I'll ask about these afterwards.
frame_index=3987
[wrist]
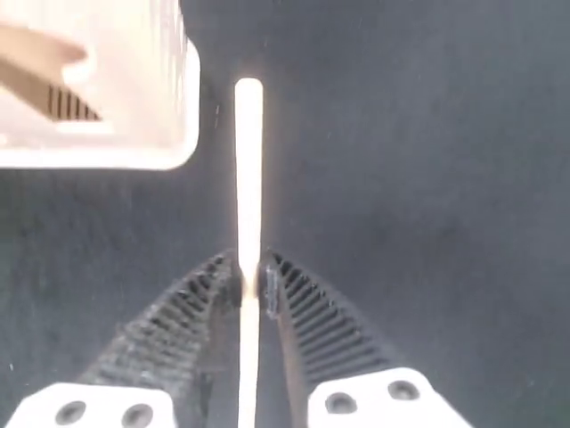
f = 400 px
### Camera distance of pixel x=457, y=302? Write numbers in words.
twenty-two centimetres

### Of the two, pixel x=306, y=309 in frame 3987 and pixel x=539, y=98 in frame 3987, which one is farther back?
pixel x=539, y=98 in frame 3987

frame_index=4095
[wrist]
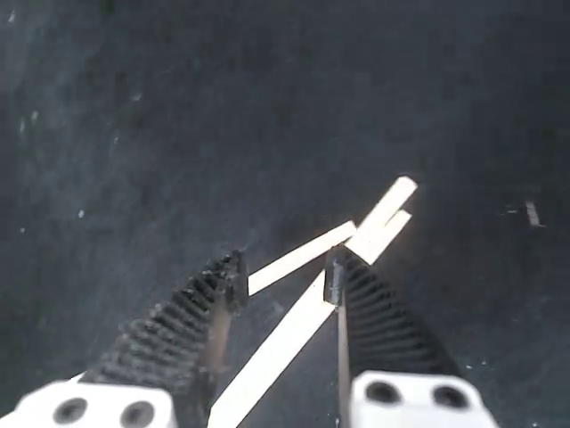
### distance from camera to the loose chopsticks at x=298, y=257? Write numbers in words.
thirteen centimetres

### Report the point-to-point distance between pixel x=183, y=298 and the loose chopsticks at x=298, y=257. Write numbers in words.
four centimetres

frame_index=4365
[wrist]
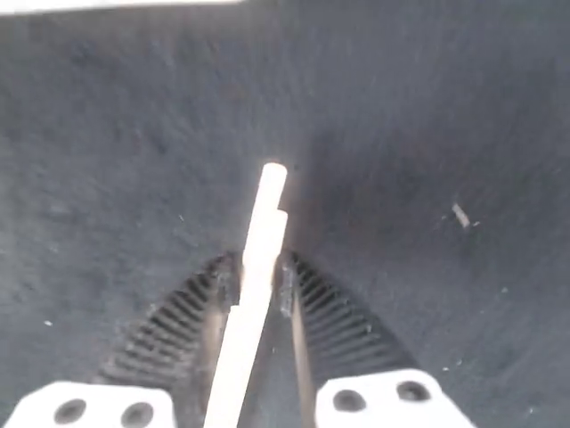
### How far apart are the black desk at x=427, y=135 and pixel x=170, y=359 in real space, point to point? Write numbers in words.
nine centimetres

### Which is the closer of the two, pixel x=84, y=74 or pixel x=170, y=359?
pixel x=170, y=359

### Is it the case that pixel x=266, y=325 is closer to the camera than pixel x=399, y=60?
nope

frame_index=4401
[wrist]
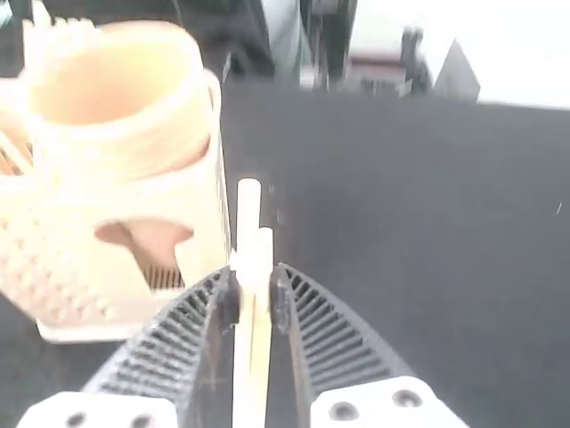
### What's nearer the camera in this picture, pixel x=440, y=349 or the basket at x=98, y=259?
the basket at x=98, y=259

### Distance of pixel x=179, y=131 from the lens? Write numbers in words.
sixteen centimetres

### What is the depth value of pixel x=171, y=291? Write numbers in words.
twenty-five centimetres

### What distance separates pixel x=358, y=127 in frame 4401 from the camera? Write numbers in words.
forty centimetres

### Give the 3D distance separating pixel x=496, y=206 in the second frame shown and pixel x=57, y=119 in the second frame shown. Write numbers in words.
fourteen centimetres

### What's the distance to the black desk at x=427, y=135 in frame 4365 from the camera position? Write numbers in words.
twelve centimetres

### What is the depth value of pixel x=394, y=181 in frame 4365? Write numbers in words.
twelve centimetres

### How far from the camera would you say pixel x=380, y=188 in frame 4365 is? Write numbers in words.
thirteen centimetres

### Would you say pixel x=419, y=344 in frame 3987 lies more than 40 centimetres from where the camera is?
nope

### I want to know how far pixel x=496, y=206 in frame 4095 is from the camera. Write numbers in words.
thirteen centimetres

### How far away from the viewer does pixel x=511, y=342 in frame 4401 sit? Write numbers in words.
twenty-eight centimetres

